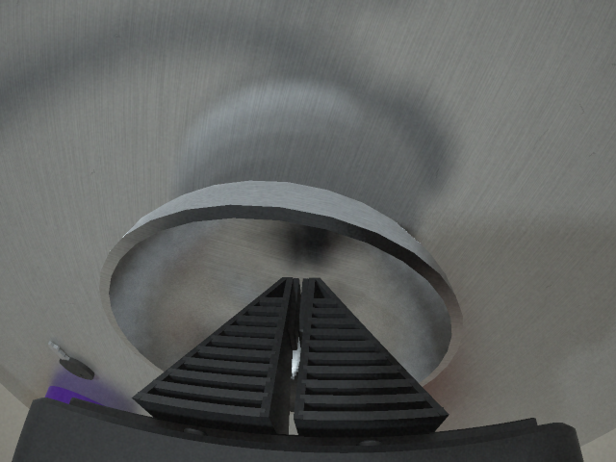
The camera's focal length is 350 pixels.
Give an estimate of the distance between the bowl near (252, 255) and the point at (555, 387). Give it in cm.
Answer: 22.6 cm
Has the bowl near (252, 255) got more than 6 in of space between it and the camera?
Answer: no
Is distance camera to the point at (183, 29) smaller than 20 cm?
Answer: yes
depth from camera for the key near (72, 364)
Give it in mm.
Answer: 201 mm
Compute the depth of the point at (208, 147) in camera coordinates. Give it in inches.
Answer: 3.6 in
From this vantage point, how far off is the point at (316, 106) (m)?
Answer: 0.081 m
